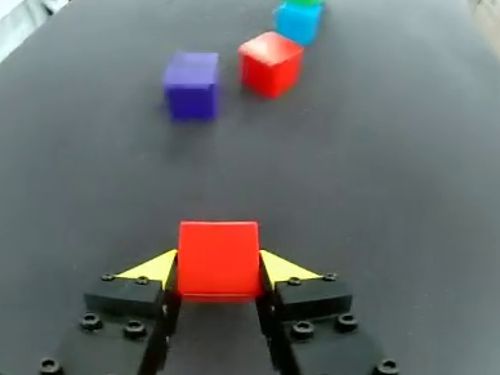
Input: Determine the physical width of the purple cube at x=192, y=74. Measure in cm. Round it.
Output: About 3 centimetres.
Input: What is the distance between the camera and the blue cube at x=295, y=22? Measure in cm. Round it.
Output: Close to 20 centimetres.
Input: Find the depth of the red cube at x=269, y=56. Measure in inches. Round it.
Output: It's about 6 inches away.
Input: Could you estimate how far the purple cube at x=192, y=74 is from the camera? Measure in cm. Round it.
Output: 16 centimetres from the camera.
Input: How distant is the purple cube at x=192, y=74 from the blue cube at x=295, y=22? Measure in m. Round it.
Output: About 0.11 metres.
